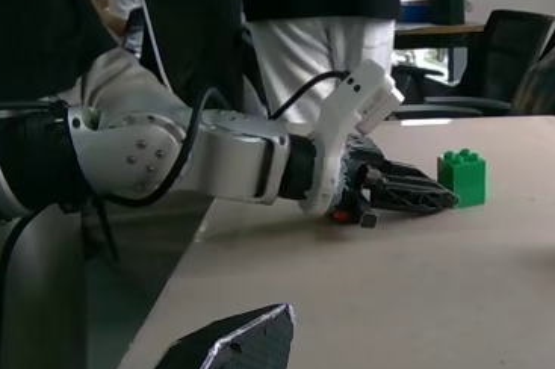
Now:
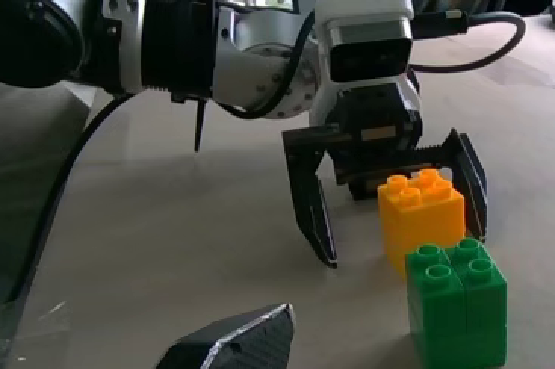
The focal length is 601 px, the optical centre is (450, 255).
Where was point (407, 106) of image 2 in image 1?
moved
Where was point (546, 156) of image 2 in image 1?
out of view
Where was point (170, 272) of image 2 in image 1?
out of view
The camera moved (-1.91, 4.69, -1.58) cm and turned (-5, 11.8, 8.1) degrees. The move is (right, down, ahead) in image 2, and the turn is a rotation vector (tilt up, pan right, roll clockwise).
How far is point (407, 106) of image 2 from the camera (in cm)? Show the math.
In image 1: it moved, so can't triangulate
Estimated depth ≈ 31.7 cm
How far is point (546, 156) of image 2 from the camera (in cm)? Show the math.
In image 1: out of view, so can't triangulate
Estimated depth ≈ 39.7 cm
